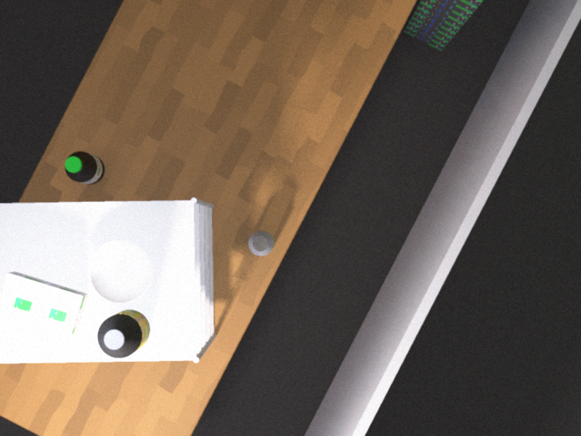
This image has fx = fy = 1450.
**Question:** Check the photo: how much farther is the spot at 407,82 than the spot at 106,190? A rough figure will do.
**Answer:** 0.8 meters

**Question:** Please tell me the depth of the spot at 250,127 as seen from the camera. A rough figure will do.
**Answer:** 2.9 meters

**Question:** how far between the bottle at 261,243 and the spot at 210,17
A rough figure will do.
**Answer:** 0.5 meters

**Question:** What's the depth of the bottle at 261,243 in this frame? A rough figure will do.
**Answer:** 2.8 meters

